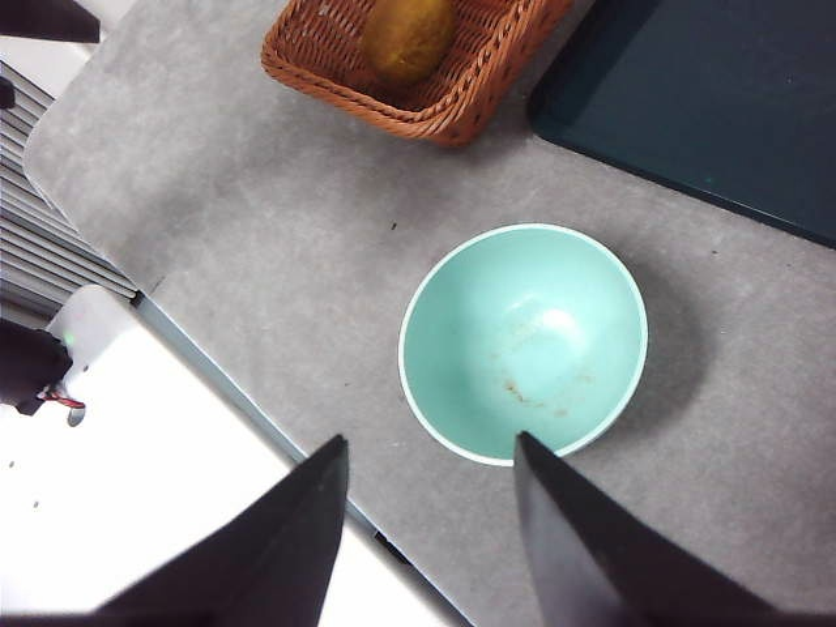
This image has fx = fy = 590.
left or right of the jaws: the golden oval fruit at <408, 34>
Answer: Left.
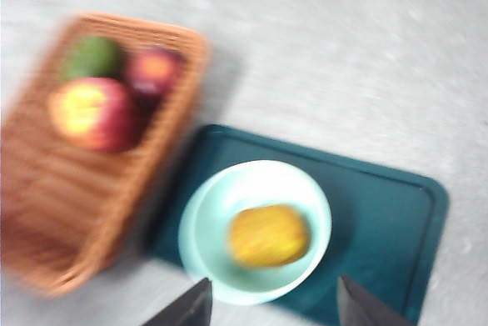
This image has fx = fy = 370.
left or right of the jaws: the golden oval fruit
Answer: Left.
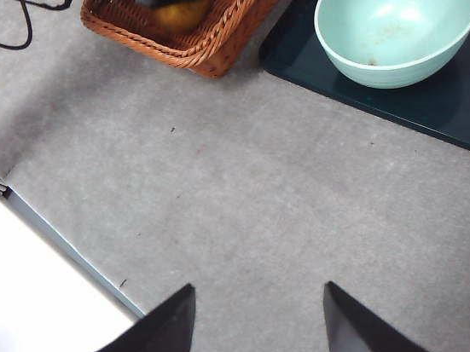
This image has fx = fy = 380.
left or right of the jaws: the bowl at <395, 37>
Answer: Right.
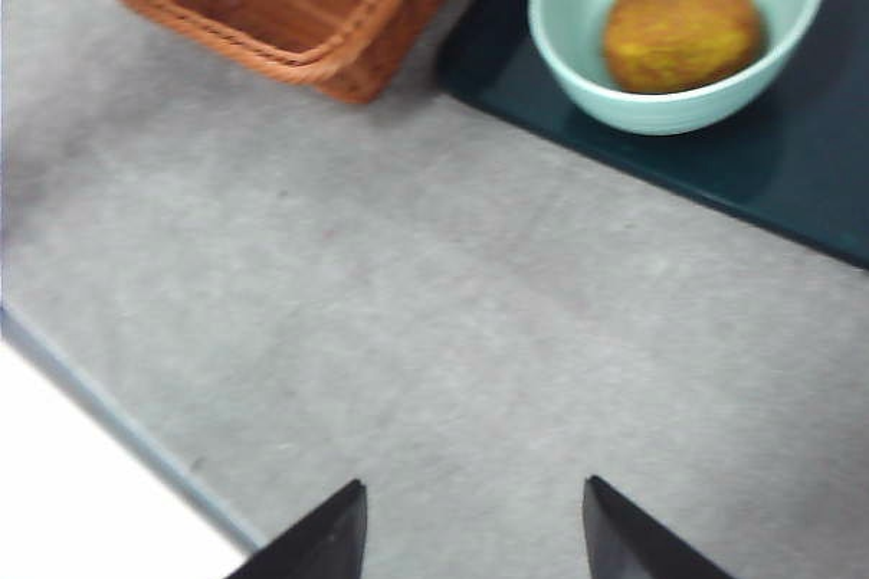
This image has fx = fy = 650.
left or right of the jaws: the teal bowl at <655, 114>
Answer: Right.
